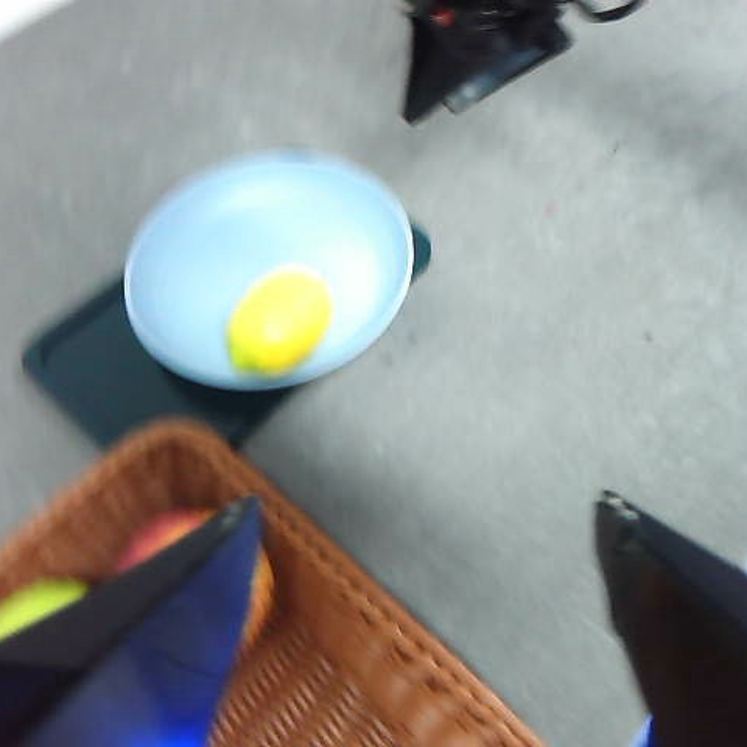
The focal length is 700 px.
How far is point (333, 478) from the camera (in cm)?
44.9
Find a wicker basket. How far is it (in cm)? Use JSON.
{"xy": [308, 638], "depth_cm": 38.8}
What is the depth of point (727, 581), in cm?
9.5
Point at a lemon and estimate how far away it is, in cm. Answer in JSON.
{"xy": [279, 321], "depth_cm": 45.6}
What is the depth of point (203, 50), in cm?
67.2
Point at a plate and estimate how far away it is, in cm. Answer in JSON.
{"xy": [199, 249], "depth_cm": 54.1}
